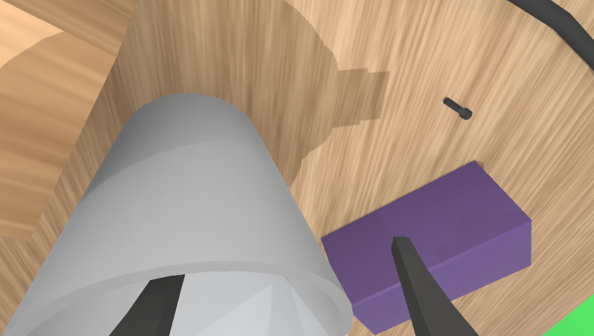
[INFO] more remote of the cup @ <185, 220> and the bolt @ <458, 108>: the bolt
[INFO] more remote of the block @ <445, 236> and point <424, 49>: the block @ <445, 236>
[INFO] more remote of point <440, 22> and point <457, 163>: point <457, 163>
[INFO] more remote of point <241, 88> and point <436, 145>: point <436, 145>
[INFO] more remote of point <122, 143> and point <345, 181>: point <345, 181>
